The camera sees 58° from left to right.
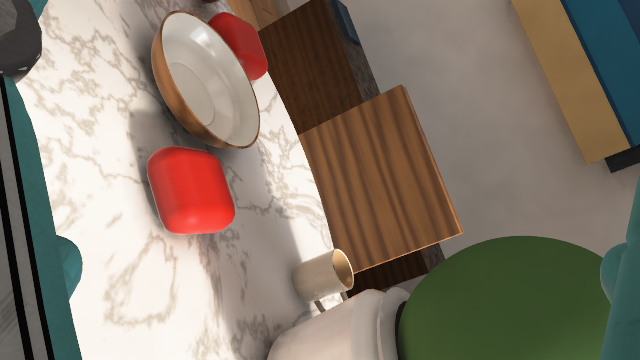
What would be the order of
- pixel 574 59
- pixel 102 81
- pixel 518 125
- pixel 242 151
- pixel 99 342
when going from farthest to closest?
1. pixel 518 125
2. pixel 574 59
3. pixel 242 151
4. pixel 102 81
5. pixel 99 342

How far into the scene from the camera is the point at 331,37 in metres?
3.20

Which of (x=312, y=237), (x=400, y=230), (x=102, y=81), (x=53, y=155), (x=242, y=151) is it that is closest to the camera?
(x=53, y=155)

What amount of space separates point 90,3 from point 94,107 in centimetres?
19.3

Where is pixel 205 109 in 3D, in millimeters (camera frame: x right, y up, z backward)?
(-206, 127, -1036)

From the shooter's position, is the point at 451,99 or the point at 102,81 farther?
the point at 451,99

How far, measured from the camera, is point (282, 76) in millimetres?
3322

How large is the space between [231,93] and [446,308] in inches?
23.74

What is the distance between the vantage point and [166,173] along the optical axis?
79.6 centimetres

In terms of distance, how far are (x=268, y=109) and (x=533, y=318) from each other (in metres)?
0.79

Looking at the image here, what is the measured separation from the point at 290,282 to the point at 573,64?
2.54 metres

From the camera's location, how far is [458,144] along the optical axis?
340.0 centimetres

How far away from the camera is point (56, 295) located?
0.05m

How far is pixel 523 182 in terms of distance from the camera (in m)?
3.23

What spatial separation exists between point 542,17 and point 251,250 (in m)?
2.69

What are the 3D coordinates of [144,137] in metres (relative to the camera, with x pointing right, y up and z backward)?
(-0.263, 0.064, -0.863)

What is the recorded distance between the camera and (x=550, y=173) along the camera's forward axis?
3.18 m

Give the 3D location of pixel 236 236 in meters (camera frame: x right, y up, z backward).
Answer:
(-0.141, -0.096, -0.974)

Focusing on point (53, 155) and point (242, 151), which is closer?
point (53, 155)

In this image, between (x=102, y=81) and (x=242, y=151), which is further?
(x=242, y=151)

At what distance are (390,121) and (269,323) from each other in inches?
37.07

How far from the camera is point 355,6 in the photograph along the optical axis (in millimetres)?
3726

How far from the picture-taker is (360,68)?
3.32 meters
